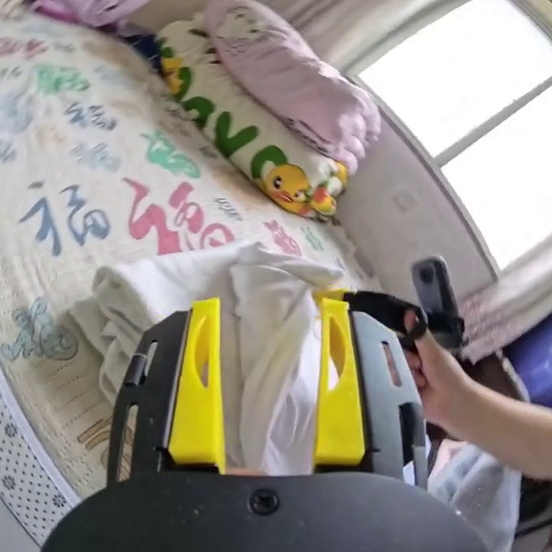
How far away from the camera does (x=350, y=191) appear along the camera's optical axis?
1.18 metres

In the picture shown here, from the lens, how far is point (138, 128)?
1.449 feet

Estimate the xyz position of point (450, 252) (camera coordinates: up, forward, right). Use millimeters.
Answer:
(123, 1077, 813)

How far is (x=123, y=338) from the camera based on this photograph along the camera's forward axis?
0.18 meters

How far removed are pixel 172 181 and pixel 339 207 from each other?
94.1cm

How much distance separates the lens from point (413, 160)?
1056mm

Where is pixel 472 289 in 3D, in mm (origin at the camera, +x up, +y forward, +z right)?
(-50, 1054, 941)

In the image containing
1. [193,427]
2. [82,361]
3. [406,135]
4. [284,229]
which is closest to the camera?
[193,427]

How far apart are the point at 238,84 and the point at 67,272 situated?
2.488 feet

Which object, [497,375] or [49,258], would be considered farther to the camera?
[497,375]

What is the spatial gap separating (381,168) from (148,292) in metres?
1.21

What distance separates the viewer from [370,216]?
1182 mm

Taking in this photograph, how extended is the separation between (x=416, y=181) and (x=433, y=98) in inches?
21.46

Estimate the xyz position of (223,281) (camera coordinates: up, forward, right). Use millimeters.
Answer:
(-5, 272, -55)

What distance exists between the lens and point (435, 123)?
1099 mm

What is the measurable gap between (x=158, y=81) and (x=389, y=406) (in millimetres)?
993

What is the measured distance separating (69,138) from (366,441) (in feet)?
1.57

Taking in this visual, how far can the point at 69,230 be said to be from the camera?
0.23 meters

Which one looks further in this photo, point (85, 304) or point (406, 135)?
point (406, 135)

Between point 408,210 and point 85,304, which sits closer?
point 85,304

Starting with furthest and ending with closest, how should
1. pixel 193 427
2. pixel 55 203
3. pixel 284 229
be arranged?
pixel 284 229 → pixel 55 203 → pixel 193 427

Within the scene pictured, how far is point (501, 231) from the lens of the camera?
3.408 feet

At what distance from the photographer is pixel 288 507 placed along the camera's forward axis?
41mm
